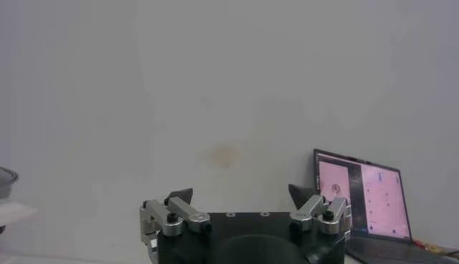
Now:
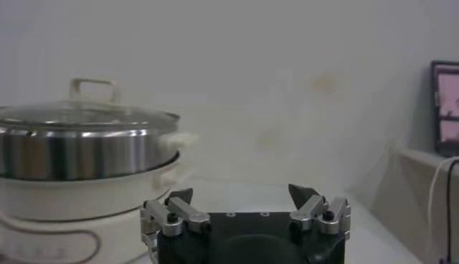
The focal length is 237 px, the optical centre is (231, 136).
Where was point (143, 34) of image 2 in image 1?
[20, 68]
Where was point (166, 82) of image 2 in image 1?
[40, 129]
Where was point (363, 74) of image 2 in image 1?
[259, 152]
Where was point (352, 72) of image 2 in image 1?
[250, 149]
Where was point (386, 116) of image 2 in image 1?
[278, 194]
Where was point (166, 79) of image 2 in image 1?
[40, 125]
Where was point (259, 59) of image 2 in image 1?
[160, 122]
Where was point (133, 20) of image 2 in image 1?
[11, 50]
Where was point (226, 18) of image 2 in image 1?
[131, 74]
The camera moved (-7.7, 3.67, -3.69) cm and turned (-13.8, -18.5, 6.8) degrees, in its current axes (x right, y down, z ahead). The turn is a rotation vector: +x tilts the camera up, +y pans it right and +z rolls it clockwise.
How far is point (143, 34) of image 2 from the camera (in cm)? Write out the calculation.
In image 1: (20, 68)
Lens distortion: small
Without the rotation = (20, 68) rotated by (13.8, 18.5, -6.8) degrees = (111, 41)
Parallax in x = 111 - 143 = -32 px
Pixels from centre = 111 - 231 = -120 px
Depth = (focal length × move right - pixels from centre × move ahead) / parallax = (237 × (-7.7) - (-120) × (-3.69)) / (-32) = (-1824.9 - 442.8) / (-32) = -2267.7 / (-32) = 70.9 cm
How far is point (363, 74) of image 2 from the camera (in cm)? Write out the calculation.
In image 1: (259, 152)
Lens distortion: small
Without the rotation = (259, 152) rotated by (13.8, 18.5, -6.8) degrees = (342, 84)
Parallax in x = 342 - 363 = -21 px
Pixels from centre = 342 - 231 = 111 px
Depth = (focal length × move right - pixels from centre × move ahead) / parallax = (237 × (-7.7) - 111 × (-3.69)) / (-21) = (-1824.9 - (-409.59)) / (-21) = -1415.31 / (-21) = 67.4 cm
